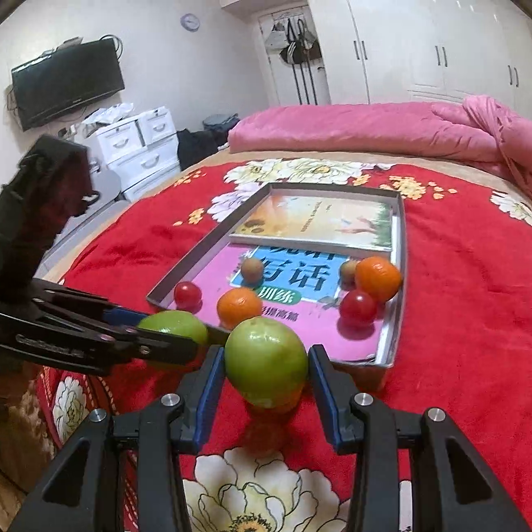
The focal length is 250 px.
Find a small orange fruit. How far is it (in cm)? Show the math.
Position in the image: (237, 305)
Opposite edges: (218, 315), (258, 296)
Size in pixels = sqrt((258 - 218)^2 + (315 - 296)^2) = 44 px
Real size: about 3.8 cm
Distance = focal length * real size / size in pixels = 250 * 3.8 / 44 = 21.6 cm
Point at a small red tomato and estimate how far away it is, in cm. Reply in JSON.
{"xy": [358, 309], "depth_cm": 18.6}
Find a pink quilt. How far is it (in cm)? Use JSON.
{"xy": [397, 131], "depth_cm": 54.5}
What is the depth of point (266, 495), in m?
0.12
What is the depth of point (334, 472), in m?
0.12
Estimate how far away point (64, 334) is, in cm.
7.9
